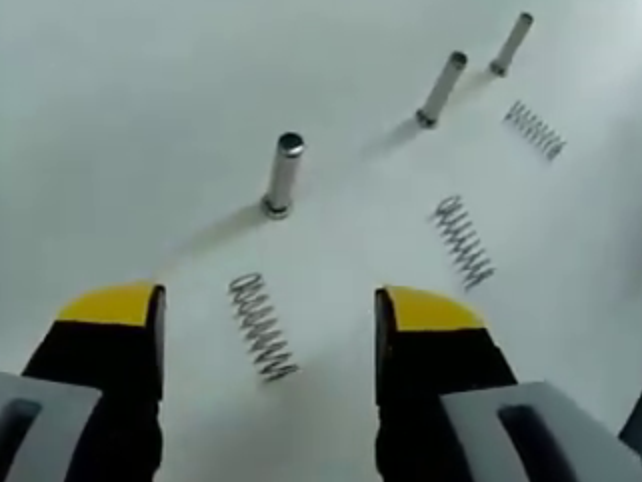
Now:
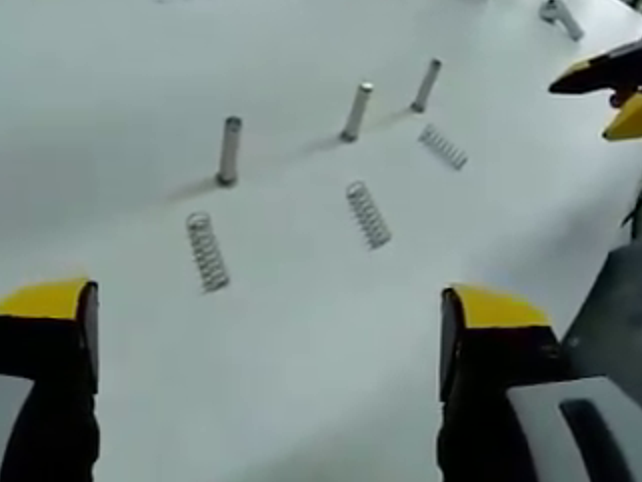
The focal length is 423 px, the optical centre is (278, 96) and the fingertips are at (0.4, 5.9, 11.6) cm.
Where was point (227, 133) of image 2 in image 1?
[280, 154]
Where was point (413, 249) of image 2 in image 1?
[515, 280]
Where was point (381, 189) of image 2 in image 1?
[474, 196]
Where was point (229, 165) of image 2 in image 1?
[281, 191]
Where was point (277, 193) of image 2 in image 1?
[344, 211]
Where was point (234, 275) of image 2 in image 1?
[300, 350]
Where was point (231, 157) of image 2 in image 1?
[285, 186]
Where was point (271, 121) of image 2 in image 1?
[327, 104]
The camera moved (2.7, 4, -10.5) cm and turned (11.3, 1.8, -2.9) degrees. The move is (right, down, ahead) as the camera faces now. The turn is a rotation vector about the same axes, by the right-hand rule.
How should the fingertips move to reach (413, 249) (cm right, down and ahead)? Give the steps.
In image 1: (515, 280)
Lens distortion: too large to triangulate
Depth by eye ≈ 28.5 cm
Right of the camera ≈ 9.9 cm
Down from the camera ≈ 11.2 cm
From the fingertips = (right, down, depth) - fingertips = (9.9, 11.2, 28.5) - (0.4, 5.9, 11.6) = (9.5, 5.3, 16.9) cm
Between the fingers? no
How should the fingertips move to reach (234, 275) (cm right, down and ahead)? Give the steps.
In image 1: (300, 350)
Lens distortion: too large to triangulate
Depth by eye ≈ 25.0 cm
Right of the camera ≈ -2.8 cm
Down from the camera ≈ 11.4 cm
From the fingertips = (right, down, depth) - fingertips = (-2.8, 11.4, 25.0) - (0.4, 5.9, 11.6) = (-3.2, 5.5, 13.4) cm
Between the fingers? no
